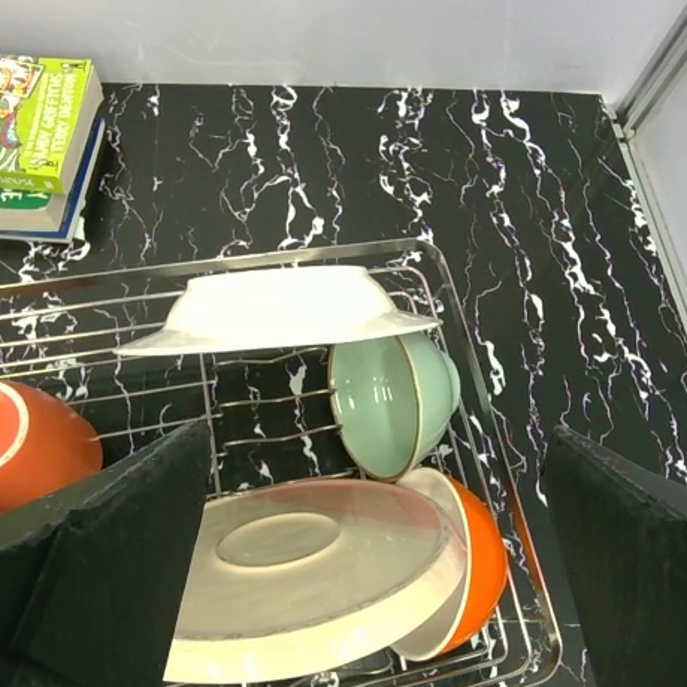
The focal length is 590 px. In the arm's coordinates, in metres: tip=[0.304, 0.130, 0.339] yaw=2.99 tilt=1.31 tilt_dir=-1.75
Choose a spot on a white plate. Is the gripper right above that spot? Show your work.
White plate: pixel (314, 574)
Going straight down, the gripper lands at: (341, 544)
Offset right in the image ≈ -0.015 m
Offset up in the image ≈ -0.017 m
Image right, in the arm's axes = (cos(yaw), sin(yaw)) = (cos(2.99), sin(2.99)) = (-0.989, 0.151)
Image up, in the arm's axes = (-sin(yaw), cos(yaw)) = (-0.151, -0.989)
Move = offset right · image right + offset up · image up = -0.015 · (-0.989, 0.151) + (-0.017) · (-0.151, -0.989) = (0.017, 0.015) m
Goal = tip + move = (0.304, 0.130) + (0.017, 0.015) = (0.321, 0.145) m
Distance to move = √(0.017² + 0.015²) = 0.023 m
Lined up (within 0.02 m)? 0.023 ≥ 0.02, so no
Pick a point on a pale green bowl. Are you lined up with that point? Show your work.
Pale green bowl: pixel (396, 387)
Going straight down, the gripper lands at: (341, 544)
Offset right in the image ≈ 0.041 m
Offset up in the image ≈ 0.123 m
Image right, in the arm's axes = (cos(yaw), sin(yaw)) = (cos(2.99), sin(2.99)) = (-0.989, 0.151)
Image up, in the arm's axes = (-sin(yaw), cos(yaw)) = (-0.151, -0.989)
Move = offset right · image right + offset up · image up = 0.041 · (-0.989, 0.151) + 0.123 · (-0.151, -0.989) = (-0.059, -0.115) m
Goal = tip + move = (0.304, 0.130) + (-0.059, -0.115) = (0.245, 0.015) m
Distance to move = √((-0.059)² + (-0.115)²) = 0.129 m
Lined up (within 0.02 m)? 0.129 ≥ 0.02, so no
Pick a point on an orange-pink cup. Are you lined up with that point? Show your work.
Orange-pink cup: pixel (2, 444)
Going straight down, the gripper lands at: (341, 544)
Offset right in the image ≈ -0.192 m
Offset up in the image ≈ 0.054 m
Image right, in the arm's axes = (cos(yaw), sin(yaw)) = (cos(2.99), sin(2.99)) = (-0.989, 0.151)
Image up, in the arm's axes = (-sin(yaw), cos(yaw)) = (-0.151, -0.989)
Move = offset right · image right + offset up · image up = -0.192 · (-0.989, 0.151) + 0.054 · (-0.151, -0.989) = (0.182, -0.082) m
Goal = tip + move = (0.304, 0.130) + (0.182, -0.082) = (0.486, 0.048) m
Distance to move = √(0.182² + (-0.082)²) = 0.200 m
Lined up (within 0.02 m)? 0.200 ≥ 0.02, so no
